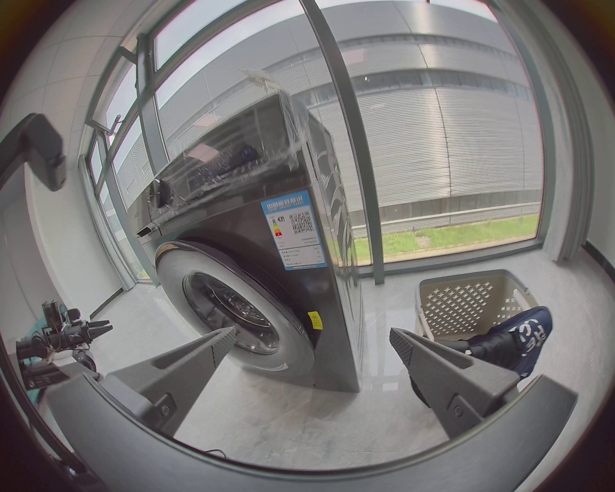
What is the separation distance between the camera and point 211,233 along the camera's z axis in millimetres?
262

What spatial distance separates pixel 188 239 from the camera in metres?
0.289

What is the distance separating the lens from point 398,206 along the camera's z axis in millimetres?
899

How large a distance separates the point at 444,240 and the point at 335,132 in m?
0.950

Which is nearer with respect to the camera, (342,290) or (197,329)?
(342,290)

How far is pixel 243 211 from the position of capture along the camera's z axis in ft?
0.735

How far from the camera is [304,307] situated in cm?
28.8

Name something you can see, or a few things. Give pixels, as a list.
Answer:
- basket (470,304)

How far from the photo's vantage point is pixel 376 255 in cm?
89.6

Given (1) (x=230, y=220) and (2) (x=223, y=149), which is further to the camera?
(1) (x=230, y=220)

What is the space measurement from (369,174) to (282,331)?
0.733m

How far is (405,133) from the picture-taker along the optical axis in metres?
0.704

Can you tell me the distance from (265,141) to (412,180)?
0.940 m

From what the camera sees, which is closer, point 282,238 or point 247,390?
point 282,238

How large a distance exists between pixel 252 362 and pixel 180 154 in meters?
0.585

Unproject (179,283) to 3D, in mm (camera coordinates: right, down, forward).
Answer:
(-339, 100, 369)

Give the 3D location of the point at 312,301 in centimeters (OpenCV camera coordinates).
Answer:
(0.9, 9.5, 27.5)

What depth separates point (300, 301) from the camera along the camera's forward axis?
0.283 meters
